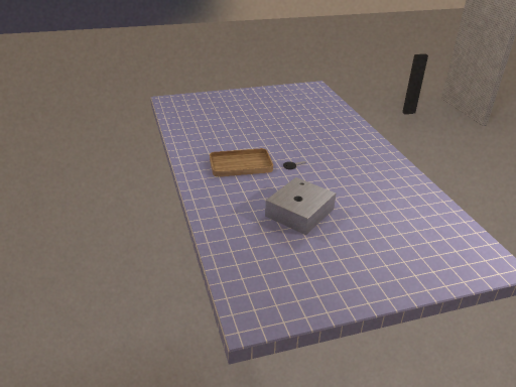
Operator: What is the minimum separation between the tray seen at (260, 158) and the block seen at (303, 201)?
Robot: 0.088 m
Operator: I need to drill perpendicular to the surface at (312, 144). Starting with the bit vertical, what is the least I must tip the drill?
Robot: 0 degrees
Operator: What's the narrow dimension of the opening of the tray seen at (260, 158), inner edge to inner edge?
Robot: 0.078 m
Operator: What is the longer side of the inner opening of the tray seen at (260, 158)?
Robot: 0.124 m
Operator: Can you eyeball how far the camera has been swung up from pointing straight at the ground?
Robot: 56 degrees
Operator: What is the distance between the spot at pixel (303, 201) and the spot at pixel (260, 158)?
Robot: 0.225 m
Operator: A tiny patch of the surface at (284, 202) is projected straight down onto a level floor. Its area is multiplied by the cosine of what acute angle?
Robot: 2 degrees
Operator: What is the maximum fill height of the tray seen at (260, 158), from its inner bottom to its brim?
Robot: 0.011 m
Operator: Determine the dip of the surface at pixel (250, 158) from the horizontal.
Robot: 2 degrees
